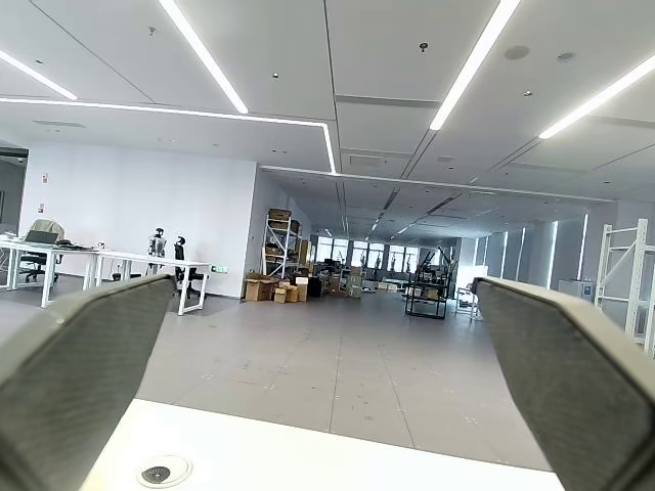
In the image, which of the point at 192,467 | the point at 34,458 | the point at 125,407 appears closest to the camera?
the point at 34,458

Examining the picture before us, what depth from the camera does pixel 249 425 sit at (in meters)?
0.450

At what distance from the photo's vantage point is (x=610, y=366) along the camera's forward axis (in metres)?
0.053

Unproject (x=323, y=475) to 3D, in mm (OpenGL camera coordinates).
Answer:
(-3, -246, -361)

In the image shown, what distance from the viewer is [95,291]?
0.218 feet

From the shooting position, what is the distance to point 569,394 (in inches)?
2.44

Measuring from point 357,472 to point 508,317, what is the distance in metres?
0.375

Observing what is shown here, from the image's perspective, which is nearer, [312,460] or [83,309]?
[83,309]

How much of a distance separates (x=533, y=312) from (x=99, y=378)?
0.096 meters

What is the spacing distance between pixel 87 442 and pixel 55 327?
0.026 m

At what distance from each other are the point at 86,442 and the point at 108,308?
0.027 metres

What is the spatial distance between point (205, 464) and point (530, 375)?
0.406 meters

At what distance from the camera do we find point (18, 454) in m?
0.049

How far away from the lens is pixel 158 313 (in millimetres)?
87

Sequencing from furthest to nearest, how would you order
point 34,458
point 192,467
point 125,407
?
point 192,467 → point 125,407 → point 34,458

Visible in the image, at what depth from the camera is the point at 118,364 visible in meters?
0.072

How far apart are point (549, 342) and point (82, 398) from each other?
9.7 cm

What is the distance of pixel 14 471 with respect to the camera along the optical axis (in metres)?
0.049

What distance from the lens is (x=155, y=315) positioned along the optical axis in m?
0.086

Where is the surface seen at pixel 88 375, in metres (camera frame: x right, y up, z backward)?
(-0.048, -0.023, -0.063)

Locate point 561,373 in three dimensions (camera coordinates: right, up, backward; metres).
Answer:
(0.048, -0.023, -0.064)

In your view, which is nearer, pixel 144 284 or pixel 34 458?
pixel 34 458

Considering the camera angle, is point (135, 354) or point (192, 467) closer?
point (135, 354)
